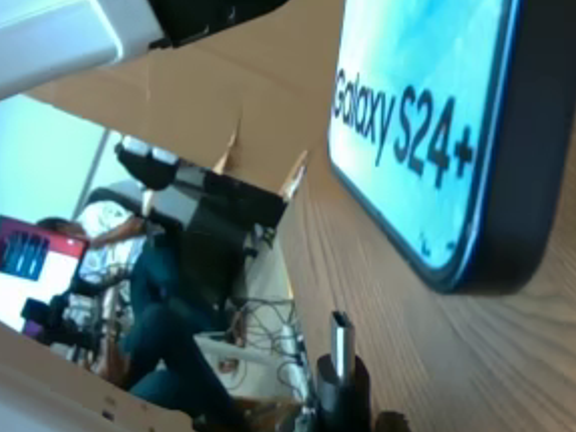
Prompt: What distance is there between the surface at (338, 392) and the surface at (484, 322)? (Unit: mm) Leave out the unit.
Response: 366

Prompt: what is distance of the surface at (169, 109) to the camera
(Unit: mm) Leave out the unit.
Response: 861

Prompt: Would you say the surface at (498, 364) is behind the surface at (137, 15), depth-wise, from the camera's view?
Response: yes

